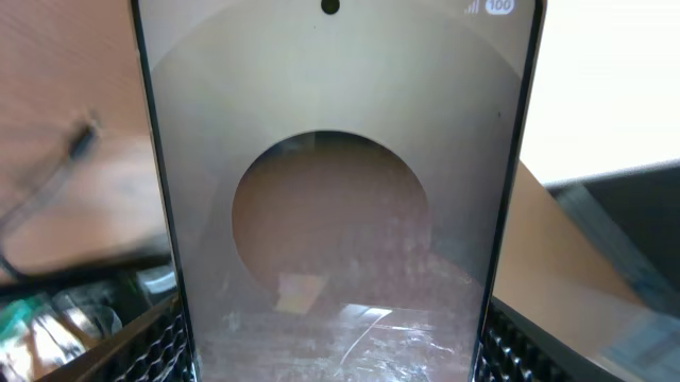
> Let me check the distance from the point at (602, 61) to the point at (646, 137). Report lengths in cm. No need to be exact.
approx 14 cm
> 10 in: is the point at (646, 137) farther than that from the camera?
Yes
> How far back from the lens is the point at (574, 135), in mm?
I'd say 686 mm.
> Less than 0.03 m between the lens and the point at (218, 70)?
No
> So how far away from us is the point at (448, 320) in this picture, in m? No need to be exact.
Somewhere near 0.09 m.
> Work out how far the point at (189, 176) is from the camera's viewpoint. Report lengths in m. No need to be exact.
0.08 m.
